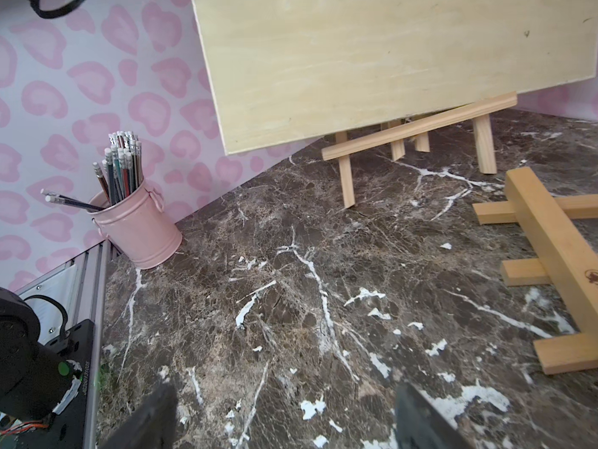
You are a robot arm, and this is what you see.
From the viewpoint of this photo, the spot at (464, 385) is 22.6 centimeters away.
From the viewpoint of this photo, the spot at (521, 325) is 24.8 centimeters away.
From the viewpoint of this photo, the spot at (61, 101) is 45.3 centimeters away.
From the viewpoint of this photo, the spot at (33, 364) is 27.2 centimeters away.
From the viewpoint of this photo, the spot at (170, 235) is 46.2 centimeters away.
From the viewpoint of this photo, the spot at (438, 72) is 35.3 centimeters away.
